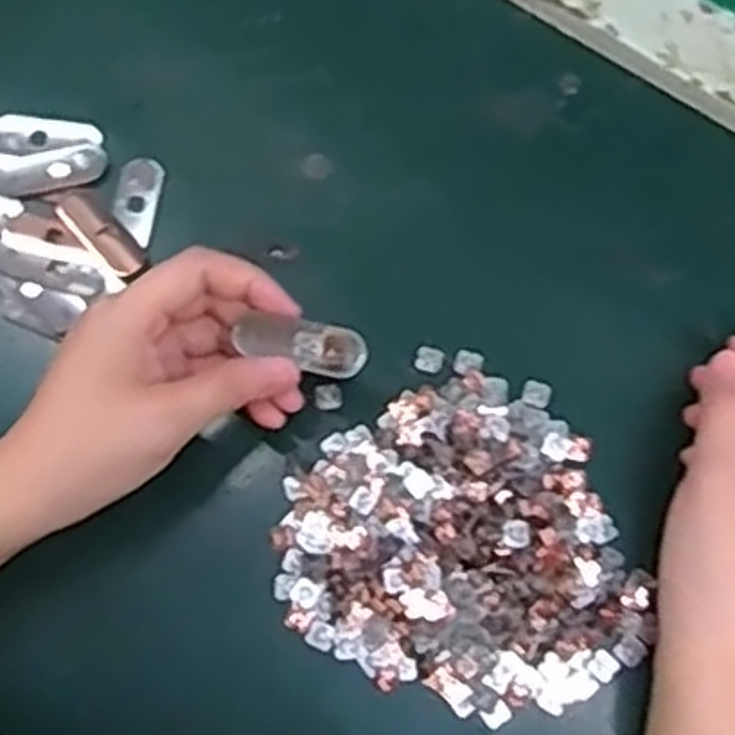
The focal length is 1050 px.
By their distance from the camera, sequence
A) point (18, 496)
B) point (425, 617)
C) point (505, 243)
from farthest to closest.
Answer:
point (505, 243)
point (425, 617)
point (18, 496)

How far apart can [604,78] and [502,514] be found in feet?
0.677

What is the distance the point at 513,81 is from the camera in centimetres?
48.0

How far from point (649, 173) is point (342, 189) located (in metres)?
0.136

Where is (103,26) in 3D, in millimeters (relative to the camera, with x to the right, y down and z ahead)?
(-125, -161, 483)

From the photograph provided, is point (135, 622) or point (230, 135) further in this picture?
point (230, 135)

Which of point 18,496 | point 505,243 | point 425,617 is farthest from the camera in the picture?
point 505,243

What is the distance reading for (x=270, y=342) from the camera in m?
0.406

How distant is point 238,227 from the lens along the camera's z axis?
463 mm

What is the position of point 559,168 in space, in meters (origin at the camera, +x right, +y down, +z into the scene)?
(0.085, -0.089, 0.469)

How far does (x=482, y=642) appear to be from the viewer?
0.416m

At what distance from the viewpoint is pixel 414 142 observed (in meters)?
0.473

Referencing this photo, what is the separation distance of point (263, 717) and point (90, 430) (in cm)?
13.4

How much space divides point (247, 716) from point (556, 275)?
0.223 meters

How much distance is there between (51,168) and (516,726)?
0.308m

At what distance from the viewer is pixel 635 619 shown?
419mm

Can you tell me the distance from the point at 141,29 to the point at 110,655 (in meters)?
0.283

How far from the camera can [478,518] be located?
16.65 inches

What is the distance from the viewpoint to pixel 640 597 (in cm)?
42.6

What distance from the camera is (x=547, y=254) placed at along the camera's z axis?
459 mm

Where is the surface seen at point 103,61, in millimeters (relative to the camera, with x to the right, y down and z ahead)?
(-124, -143, 478)

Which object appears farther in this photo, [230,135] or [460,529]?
[230,135]
